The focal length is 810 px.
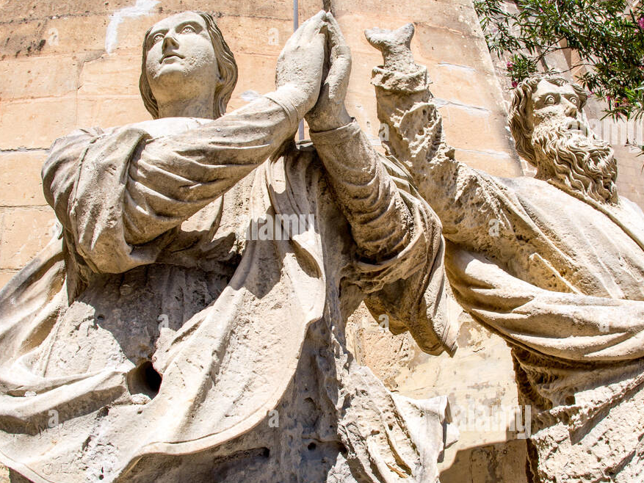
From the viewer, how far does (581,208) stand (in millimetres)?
3587

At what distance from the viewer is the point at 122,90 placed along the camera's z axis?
17.3 feet

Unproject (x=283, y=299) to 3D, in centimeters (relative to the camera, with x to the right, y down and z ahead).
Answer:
(-12, 18, 244)

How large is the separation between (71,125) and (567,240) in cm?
318

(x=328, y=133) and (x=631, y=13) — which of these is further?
(x=631, y=13)

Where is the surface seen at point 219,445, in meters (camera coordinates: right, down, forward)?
(-0.27, 0.55, 2.13)

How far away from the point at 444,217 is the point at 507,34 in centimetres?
314

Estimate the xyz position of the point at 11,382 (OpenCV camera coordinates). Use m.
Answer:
(-0.87, 0.40, 2.22)

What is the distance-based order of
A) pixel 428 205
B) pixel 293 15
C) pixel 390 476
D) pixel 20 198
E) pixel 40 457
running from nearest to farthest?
1. pixel 40 457
2. pixel 390 476
3. pixel 428 205
4. pixel 20 198
5. pixel 293 15

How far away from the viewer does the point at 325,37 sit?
8.87ft

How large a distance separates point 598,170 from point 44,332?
247 cm

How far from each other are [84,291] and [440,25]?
430 cm

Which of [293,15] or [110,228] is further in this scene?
[293,15]

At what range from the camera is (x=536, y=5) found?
5.43m

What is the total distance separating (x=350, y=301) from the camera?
2864mm

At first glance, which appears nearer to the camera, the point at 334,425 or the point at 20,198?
the point at 334,425

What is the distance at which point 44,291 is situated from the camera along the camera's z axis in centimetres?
260

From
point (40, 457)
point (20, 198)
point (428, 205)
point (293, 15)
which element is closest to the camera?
point (40, 457)

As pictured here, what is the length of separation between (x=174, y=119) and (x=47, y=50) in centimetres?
310

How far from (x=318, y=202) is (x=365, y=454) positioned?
84 cm

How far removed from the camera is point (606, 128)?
6973 millimetres

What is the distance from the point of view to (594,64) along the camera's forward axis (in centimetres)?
538

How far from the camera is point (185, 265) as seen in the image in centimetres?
257
